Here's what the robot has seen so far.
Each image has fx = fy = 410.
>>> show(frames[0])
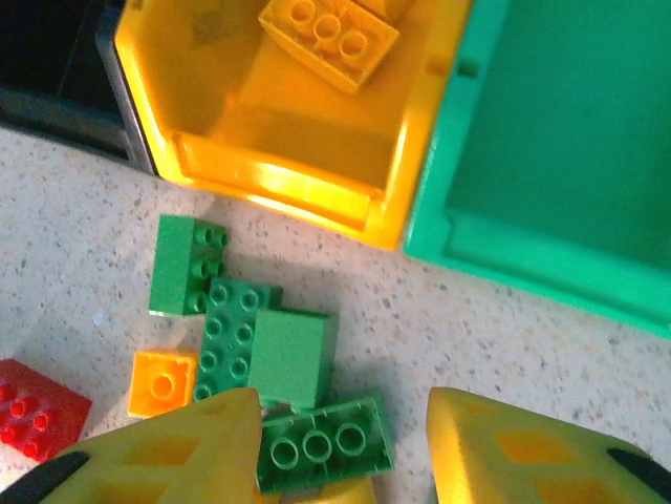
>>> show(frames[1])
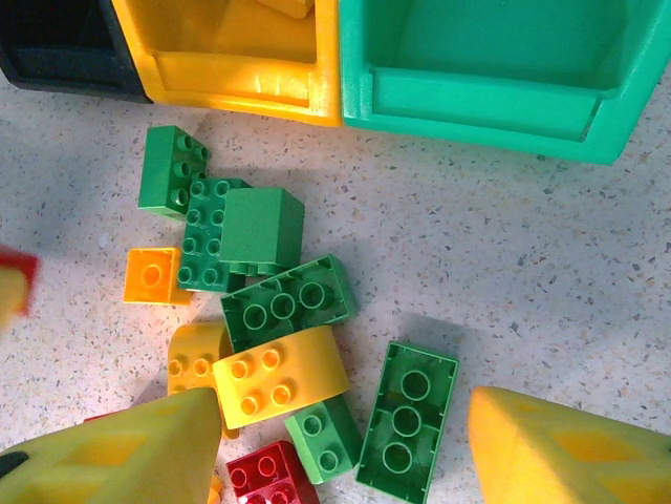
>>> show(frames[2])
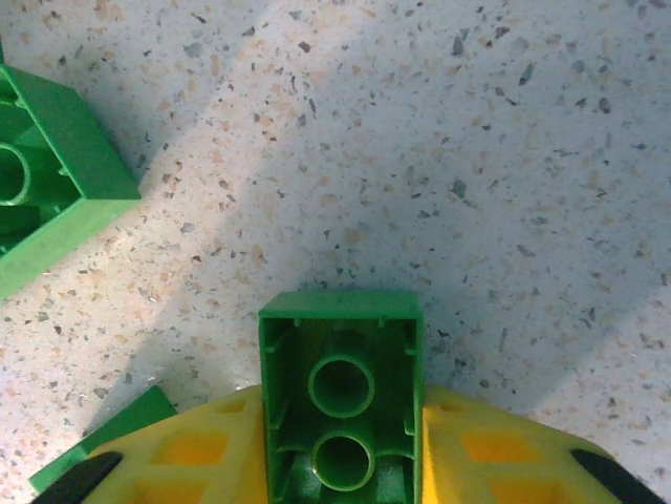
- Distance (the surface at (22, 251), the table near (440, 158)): 3.7 in
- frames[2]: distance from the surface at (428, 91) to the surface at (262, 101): 1.5 in
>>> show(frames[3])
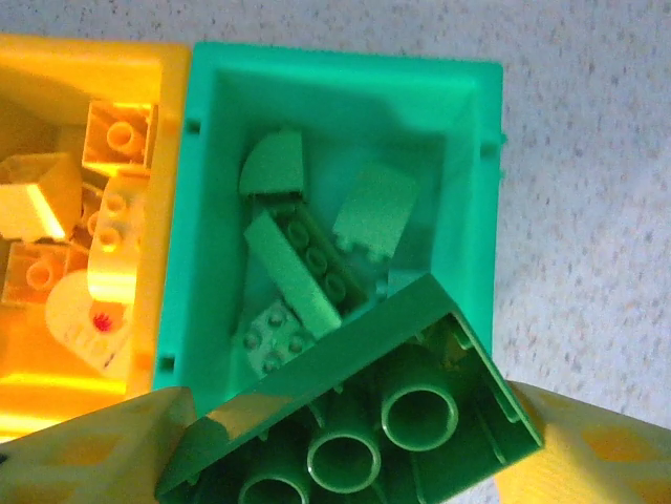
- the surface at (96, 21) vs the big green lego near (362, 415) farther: The surface at (96, 21)
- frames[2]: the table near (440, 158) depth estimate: 3.7 in
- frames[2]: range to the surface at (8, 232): 3.7 in
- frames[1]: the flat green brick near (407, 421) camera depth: 7.2 in
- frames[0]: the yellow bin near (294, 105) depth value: 8.6 in
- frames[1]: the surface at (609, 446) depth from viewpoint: 2.7 in
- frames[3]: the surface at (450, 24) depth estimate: 9.3 in
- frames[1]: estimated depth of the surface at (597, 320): 7.2 in
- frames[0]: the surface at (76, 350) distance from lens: 9.4 in
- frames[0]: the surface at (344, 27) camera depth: 7.6 in
